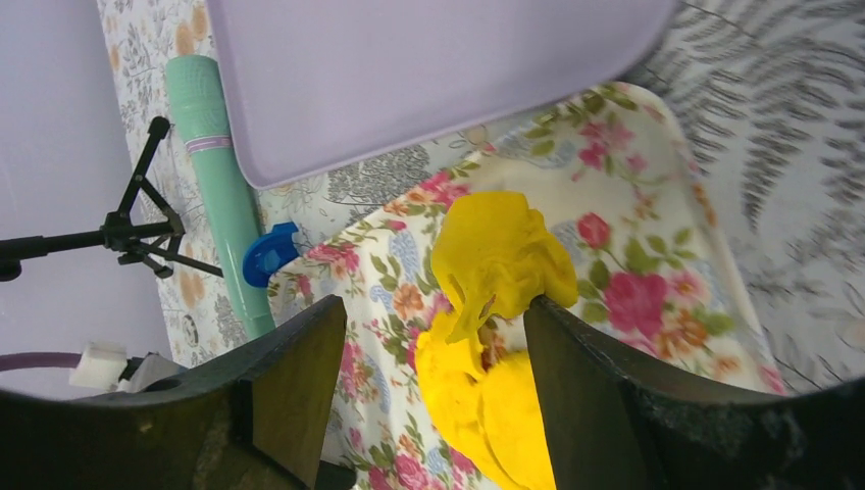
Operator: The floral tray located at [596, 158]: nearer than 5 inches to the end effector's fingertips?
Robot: yes
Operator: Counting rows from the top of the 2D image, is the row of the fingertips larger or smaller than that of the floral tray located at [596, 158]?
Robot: larger
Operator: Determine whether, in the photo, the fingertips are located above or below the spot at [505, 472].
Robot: above
